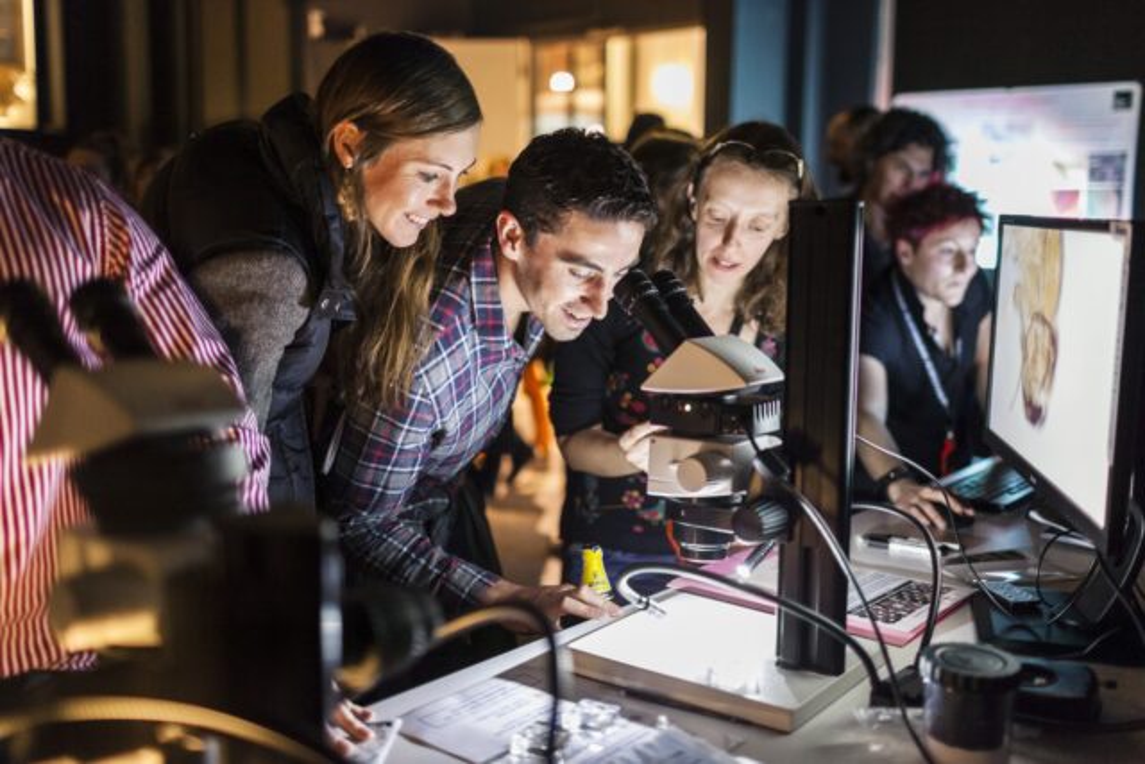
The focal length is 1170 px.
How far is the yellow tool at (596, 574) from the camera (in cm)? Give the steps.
Opposite edges: (590, 546), (602, 596)
Physical size across the view ~ 7.1 cm
Size in the image = sqrt((602 - 590)**2 + (596 - 546)**2) = 51 px
Distance from the camera = focal length * physical size / size in the image = 1170 * 7.1 / 51 = 162.9 cm
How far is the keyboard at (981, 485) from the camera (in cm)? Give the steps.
Opposite edges: (941, 485), (1032, 485)
Physical size across the view ~ 16.5 cm
Size in the image = 1032 - 941 = 91 px
Distance from the camera = focal length * physical size / size in the image = 1170 * 16.5 / 91 = 212.1 cm
